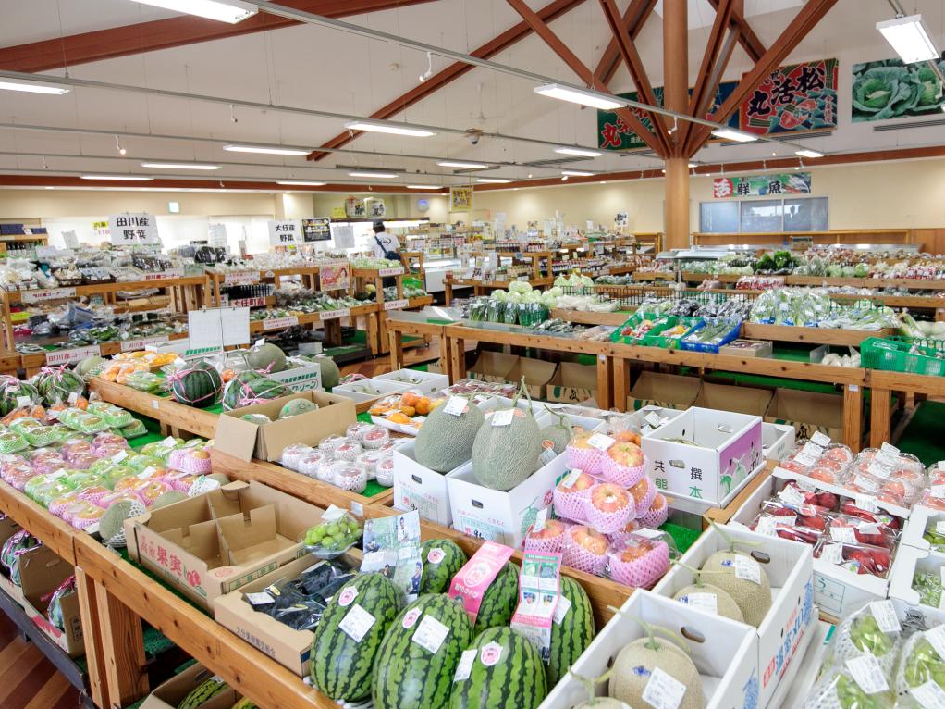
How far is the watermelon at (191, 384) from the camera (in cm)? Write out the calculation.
Edge pixels: (168, 383), (222, 383)
Actual span: about 29.5 cm
Span in the image = 222 - 168 = 54 px
Focal length: about 600 px
Distance from the camera = focal length * actual span / span in the image = 600 * 29.5 / 54 = 327.8 cm
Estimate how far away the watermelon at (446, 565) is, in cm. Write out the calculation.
Edge pixels: (443, 538), (443, 593)
Actual span: about 14.0 cm
Span in the image = 593 - 538 = 55 px
Distance from the camera = focal length * actual span / span in the image = 600 * 14.0 / 55 = 152.7 cm
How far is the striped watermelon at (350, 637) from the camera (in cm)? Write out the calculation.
Edge pixels: (375, 573), (330, 698)
Actual span: about 29.4 cm
Span in the image = sqrt((375 - 330)^2 + (698 - 573)^2) = 133 px
Distance from the camera = focal length * actual span / span in the image = 600 * 29.4 / 133 = 132.6 cm
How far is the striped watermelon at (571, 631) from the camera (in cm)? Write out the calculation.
Edge pixels: (570, 576), (550, 688)
Actual span: about 24.2 cm
Span in the image = sqrt((570 - 550)^2 + (688 - 576)^2) = 114 px
Distance from the camera = focal length * actual span / span in the image = 600 * 24.2 / 114 = 127.4 cm
